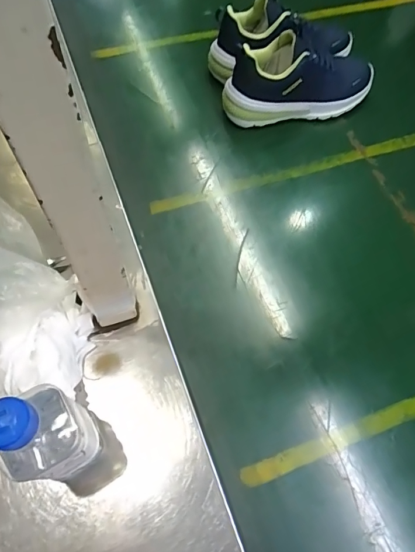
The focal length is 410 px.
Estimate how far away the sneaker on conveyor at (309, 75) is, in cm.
63.2
